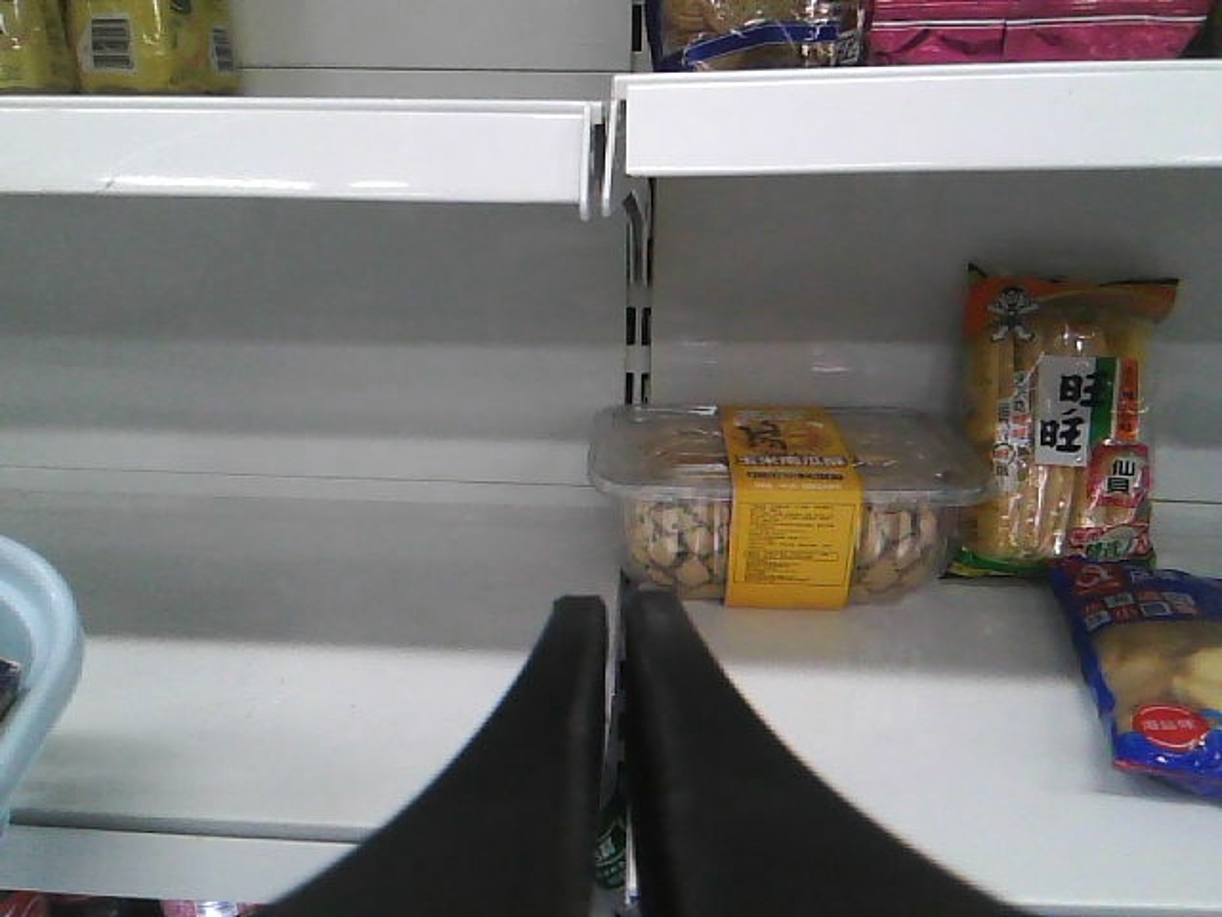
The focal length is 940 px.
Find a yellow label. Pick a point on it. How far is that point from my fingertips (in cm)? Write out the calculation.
Where the fingertips would meet: pixel (615, 668), depth ≈ 12.0 cm
Yellow label: pixel (783, 501), depth ≈ 53.2 cm
Forward = object depth - fingertip depth = 53.2 - 12.0 = 41.2 cm
Right of the fingertips ≈ 9.5 cm
Down from the fingertips ≈ 0.8 cm
Straight-line distance = √(forward² + right² + down²) = √(41.2² + 9.5² + 0.8²) = 42.3 cm
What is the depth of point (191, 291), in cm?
69.3
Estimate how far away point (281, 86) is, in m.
0.628
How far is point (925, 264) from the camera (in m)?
0.644
